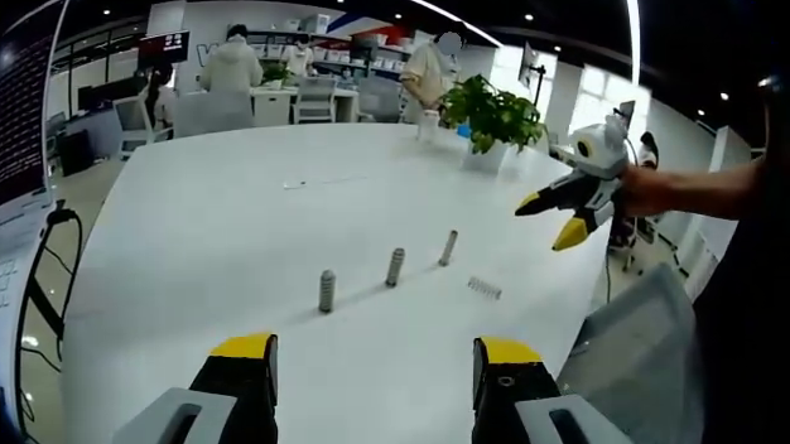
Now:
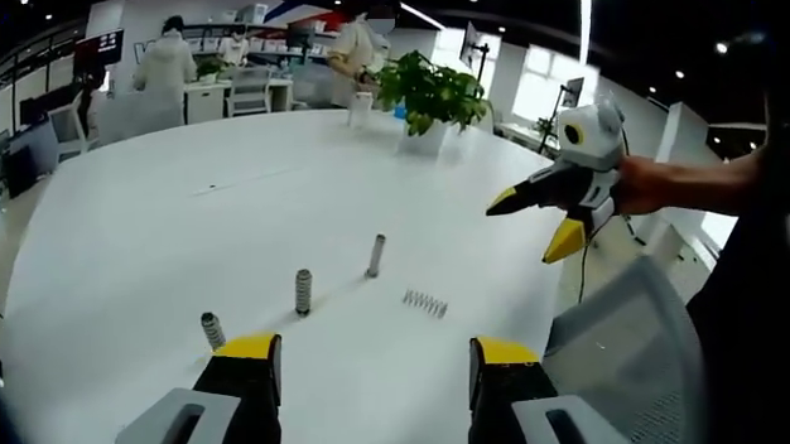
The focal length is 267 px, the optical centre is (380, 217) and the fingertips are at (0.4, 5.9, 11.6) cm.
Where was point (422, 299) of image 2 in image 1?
[482, 285]
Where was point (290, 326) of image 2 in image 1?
[375, 296]
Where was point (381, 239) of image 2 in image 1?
[455, 234]
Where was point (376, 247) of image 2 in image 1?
[450, 241]
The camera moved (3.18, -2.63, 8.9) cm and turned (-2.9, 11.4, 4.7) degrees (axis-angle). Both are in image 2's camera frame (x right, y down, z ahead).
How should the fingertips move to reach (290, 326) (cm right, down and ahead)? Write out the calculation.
Same point in image 1: (375, 296)
Lens distortion: too large to triangulate
Depth ≈ 24.2 cm
Right of the camera ≈ -9.0 cm
Down from the camera ≈ 10.9 cm
From the fingertips = (right, down, depth) - fingertips = (-9.0, 10.9, 24.2) - (0.4, 5.9, 11.6) = (-9.4, 5.0, 12.6) cm
Between the fingers? no
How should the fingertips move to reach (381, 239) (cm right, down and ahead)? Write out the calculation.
Same point in image 1: (455, 234)
Lens distortion: small
Without the rotation = (455, 234) rotated by (2.9, -11.4, -4.7) degrees = (401, 216)
Shift in y = 216 - 239 = -23 px
Pixels from centre = 216 - 217 = -1 px
Depth = (focal length × move down - pixels from centre × move ahead) / shift = (267 × (-2.63) - (-1) × 8.9) / (-23) = (-702.21 - (-8.9)) / (-23) = -693.31 / (-23) = 30.1 cm
Right of the camera = (x - centre x) × depth / focal length = (381 - 380) × 30.1 / 267 = 0.1 cm
Down from the camera = (y - centre y) × depth / focal length = (239 - 217) × 30.1 / 267 = 2.5 cm
From the fingertips = (right, down, depth) - fingertips = (0.1, 2.5, 30.1) - (0.4, 5.9, 11.6) = (-0.3, -3.4, 18.5) cm
Between the fingers? no
